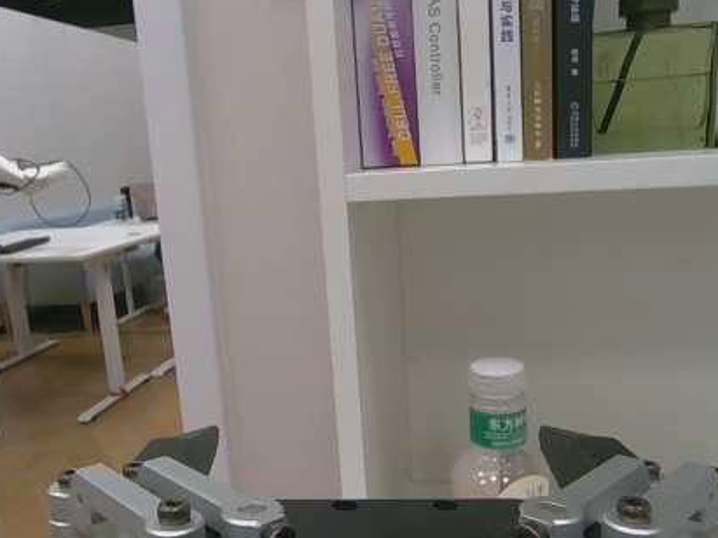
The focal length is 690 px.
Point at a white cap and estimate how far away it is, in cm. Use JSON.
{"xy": [495, 376], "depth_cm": 47.8}
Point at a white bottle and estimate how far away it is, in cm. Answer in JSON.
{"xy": [500, 460], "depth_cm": 48.7}
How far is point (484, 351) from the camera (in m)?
0.70
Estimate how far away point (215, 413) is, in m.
0.77
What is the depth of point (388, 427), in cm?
60.7
